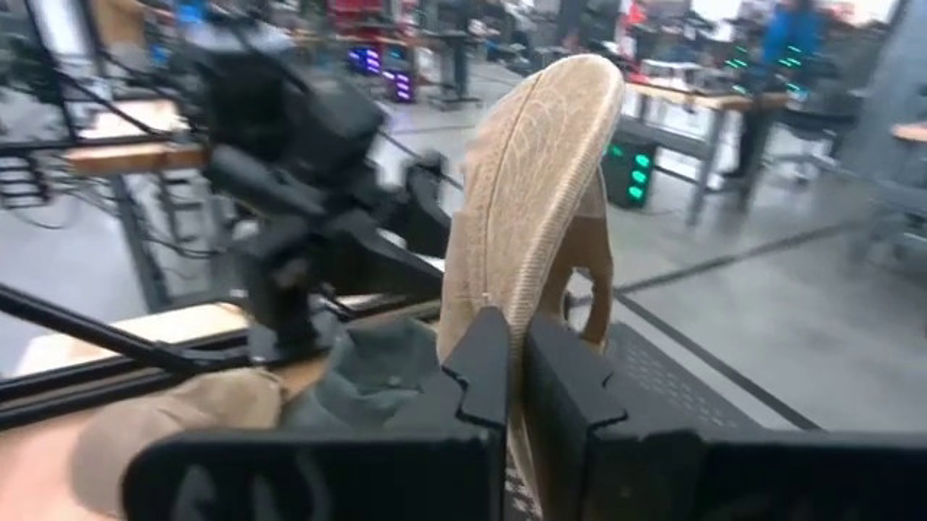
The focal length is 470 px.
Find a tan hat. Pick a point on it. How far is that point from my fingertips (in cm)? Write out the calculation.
Where the fingertips would meet: at (508, 338), depth ≈ 10.9 cm
Tan hat: at (529, 226), depth ≈ 10.2 cm
Forward = object depth - fingertip depth = 10.2 - 10.9 = -0.7 cm
Right of the fingertips ≈ 0.4 cm
Down from the fingertips ≈ -2.5 cm
Total distance = √(forward² + right² + down²) = √((-0.7)² + 0.4² + (-2.5)²) = 2.6 cm
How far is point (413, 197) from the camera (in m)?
0.342
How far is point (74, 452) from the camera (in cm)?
47.3
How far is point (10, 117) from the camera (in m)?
1.606
